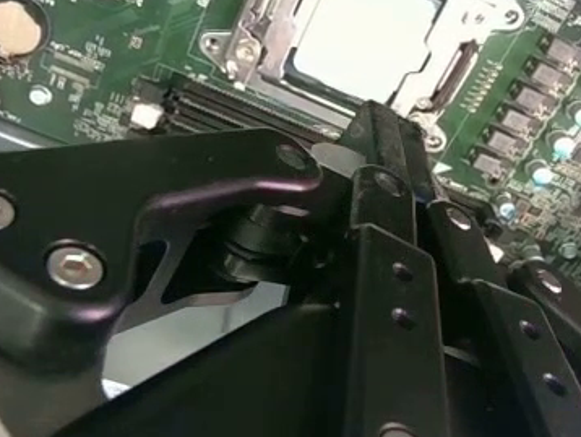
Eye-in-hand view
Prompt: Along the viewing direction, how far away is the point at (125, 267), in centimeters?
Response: 7.6 cm.

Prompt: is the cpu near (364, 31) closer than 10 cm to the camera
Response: No.

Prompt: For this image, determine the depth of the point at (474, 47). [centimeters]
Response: 22.9 cm.

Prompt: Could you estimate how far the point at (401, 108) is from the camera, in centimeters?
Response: 24.0 cm.

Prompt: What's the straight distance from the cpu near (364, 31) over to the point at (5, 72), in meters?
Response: 0.136 m.

